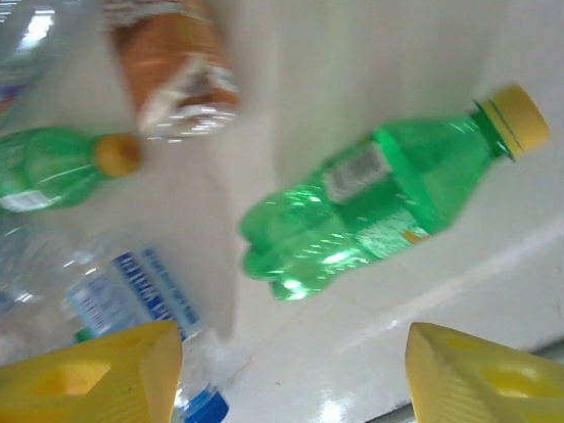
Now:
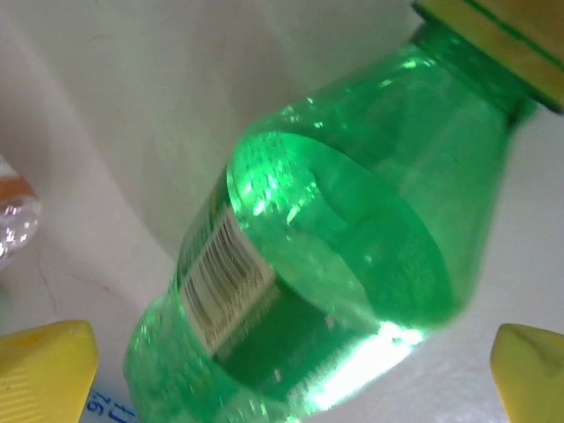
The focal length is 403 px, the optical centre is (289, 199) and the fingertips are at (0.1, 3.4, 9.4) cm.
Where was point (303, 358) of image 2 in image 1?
[379, 212]
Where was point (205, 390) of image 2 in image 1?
[320, 220]
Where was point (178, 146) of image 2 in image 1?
[326, 124]
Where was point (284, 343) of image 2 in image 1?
[373, 204]
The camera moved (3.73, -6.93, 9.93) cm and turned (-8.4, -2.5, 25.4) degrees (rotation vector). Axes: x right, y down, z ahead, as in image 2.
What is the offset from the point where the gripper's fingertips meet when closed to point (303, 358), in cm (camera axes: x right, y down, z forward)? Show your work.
Same point in image 1: (379, 212)
Lens distortion: small
With the camera's turn undone = (379, 212) rotated by (8.4, 2.5, -25.4) degrees = (382, 110)
Disparity in y = 110 - 358 = -248 px
Pixels from centre = 110 - 199 = -89 px
Depth = (focal length * move down - pixels from centre * move ahead) / disparity = (403 * (-6.93) - (-89) * 9.93) / (-248) = (-2792.79 - (-883.77)) / (-248) = -1909.02 / (-248) = 7.7 cm
Right of the camera = (x - centre x) * depth / focal length = (303 - 289) * 7.7 / 403 = 0.3 cm
Down from the camera = (y - centre y) * depth / focal length = (358 - 199) * 7.7 / 403 = 3.0 cm
Offset = (right, down, depth) - fingertips = (0.3, 3.0, 7.7) - (0.1, 3.4, 9.4) = (0.2, -0.4, -1.7) cm
Is that point where the fingertips would close? maybe
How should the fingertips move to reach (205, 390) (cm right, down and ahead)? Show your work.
Same point in image 1: (320, 220)
Lens distortion: small
With the camera's turn undone = (320, 220) rotated by (8.4, 2.5, -25.4) degrees = (331, 143)
Disparity in y = 143 - 390 = -247 px
Pixels from centre = 143 - 199 = -56 px
Depth = (focal length * move down - pixels from centre * move ahead) / disparity = (403 * (-6.93) - (-56) * 9.93) / (-247) = (-2792.79 - (-556.08)) / (-247) = -2236.71 / (-247) = 9.1 cm
Right of the camera = (x - centre x) * depth / focal length = (205 - 289) * 9.1 / 403 = -1.9 cm
Down from the camera = (y - centre y) * depth / focal length = (390 - 199) * 9.1 / 403 = 4.3 cm
Offset = (right, down, depth) - fingertips = (-1.9, 4.3, 9.1) - (0.1, 3.4, 9.4) = (-2.0, 0.9, -0.3) cm
Is that point where the fingertips would close? maybe
